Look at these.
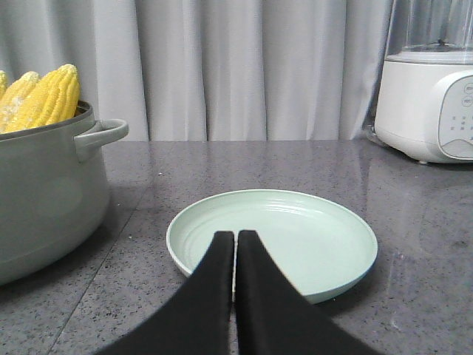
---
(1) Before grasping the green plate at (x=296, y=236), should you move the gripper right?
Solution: yes
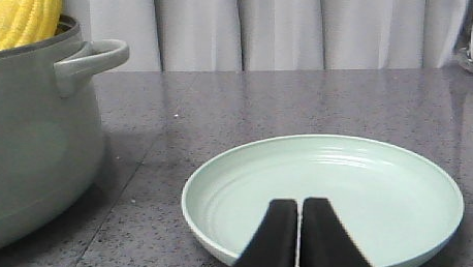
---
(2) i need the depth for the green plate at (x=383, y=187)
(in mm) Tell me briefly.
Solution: 410 millimetres from the camera.
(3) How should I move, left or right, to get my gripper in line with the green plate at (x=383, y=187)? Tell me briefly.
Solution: Right, no doubt.
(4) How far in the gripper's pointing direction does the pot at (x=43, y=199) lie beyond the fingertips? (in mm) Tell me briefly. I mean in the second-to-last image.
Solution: Around 176 millimetres forward.
